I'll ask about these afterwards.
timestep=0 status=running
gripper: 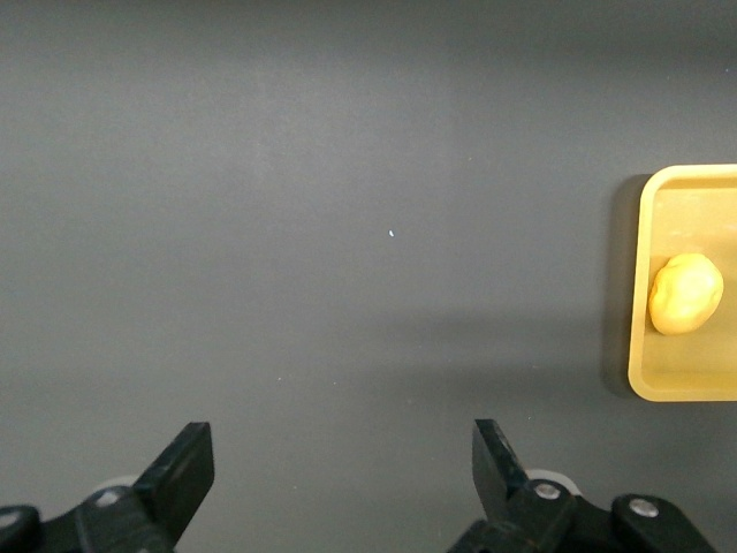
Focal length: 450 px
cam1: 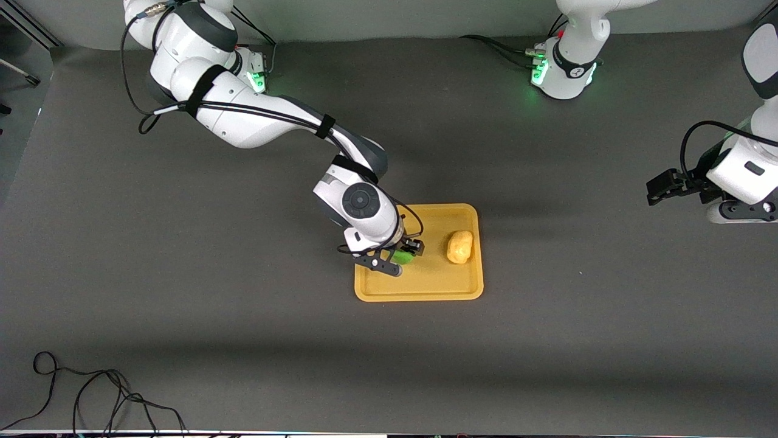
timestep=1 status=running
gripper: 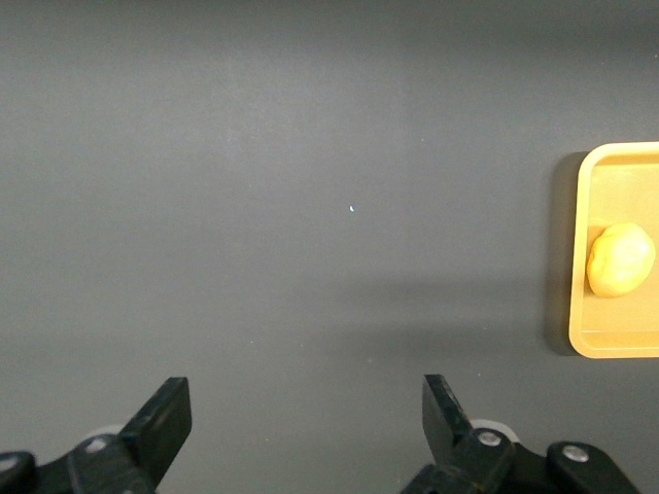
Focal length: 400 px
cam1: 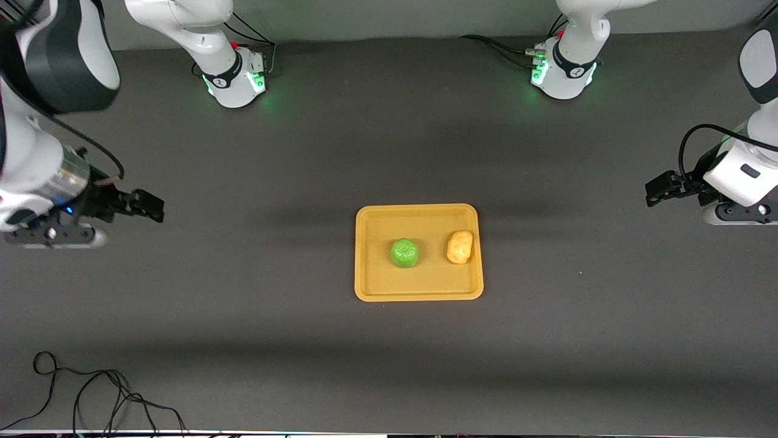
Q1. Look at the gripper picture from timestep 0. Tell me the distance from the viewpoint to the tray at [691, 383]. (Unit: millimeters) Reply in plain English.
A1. From the lens, the tray at [691, 383] is about 519 mm away.

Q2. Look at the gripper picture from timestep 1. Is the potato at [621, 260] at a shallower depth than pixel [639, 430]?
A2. yes

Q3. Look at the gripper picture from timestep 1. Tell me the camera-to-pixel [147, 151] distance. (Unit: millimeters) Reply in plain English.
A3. From the lens, pixel [147, 151] is about 499 mm away.

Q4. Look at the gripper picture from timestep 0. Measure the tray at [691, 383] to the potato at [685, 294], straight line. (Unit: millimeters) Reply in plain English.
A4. Between the tray at [691, 383] and the potato at [685, 294], the distance is 130 mm.

